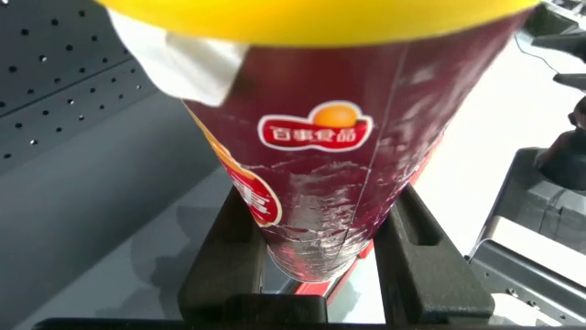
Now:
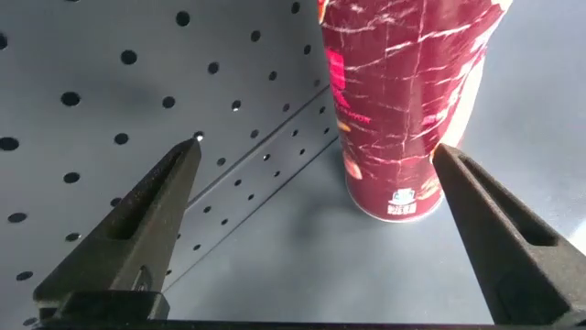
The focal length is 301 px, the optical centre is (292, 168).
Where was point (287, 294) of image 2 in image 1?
[140, 143]
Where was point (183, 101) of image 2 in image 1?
[90, 15]
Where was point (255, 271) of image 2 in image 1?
[121, 135]
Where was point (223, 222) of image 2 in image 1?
[101, 107]
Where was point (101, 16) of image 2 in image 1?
out of view
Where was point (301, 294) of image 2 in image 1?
[148, 143]
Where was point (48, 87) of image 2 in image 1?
out of view
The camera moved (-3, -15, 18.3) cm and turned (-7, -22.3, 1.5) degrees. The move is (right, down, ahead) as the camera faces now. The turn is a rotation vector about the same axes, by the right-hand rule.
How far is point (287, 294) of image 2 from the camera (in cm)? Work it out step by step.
Match in image 1: (140, 143)
Lens distortion: small
Corrected for the turn = (140, 143) rotated by (7, 22.3, -1.5) degrees = (266, 112)
Shift in y = 112 - 294 = -182 px
Pixels from centre = 112 - 168 = -56 px
Depth = (focal length * move down - pixels from centre * move ahead) / shift = (301 * (-15) - (-56) * 18.3) / (-182) = (-4515 - (-1024.8)) / (-182) = -3490.2 / (-182) = 19.2 cm
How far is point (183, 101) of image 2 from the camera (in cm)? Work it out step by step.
Match in image 1: (90, 15)
Lens distortion: small
Corrected for the turn = (90, 15) rotated by (7, 22.3, -1.5) degrees = (219, -1)
Shift in y = -1 - 101 = -102 px
Pixels from centre = -1 - 168 = -169 px
Depth = (focal length * move down - pixels from centre * move ahead) / shift = (301 * (-15) - (-169) * 18.3) / (-102) = (-4515 - (-3092.7)) / (-102) = -1422.3 / (-102) = 13.9 cm
